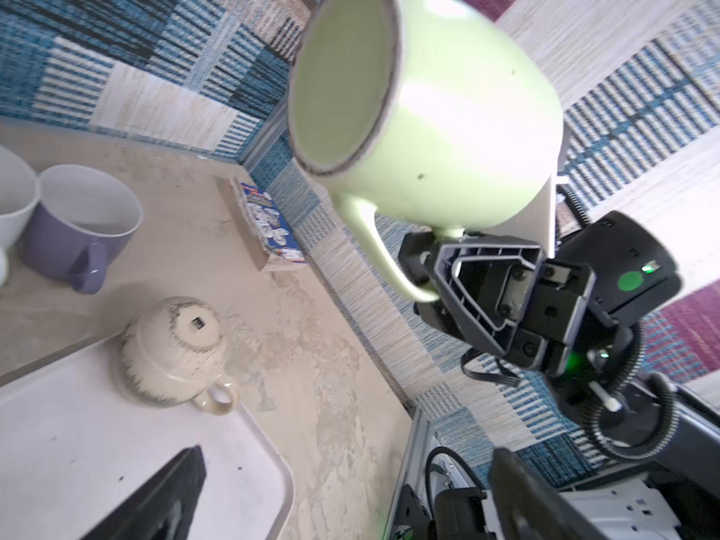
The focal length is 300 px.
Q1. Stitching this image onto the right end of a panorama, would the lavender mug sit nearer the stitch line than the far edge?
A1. Yes.

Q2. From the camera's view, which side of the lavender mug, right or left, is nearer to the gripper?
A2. Right.

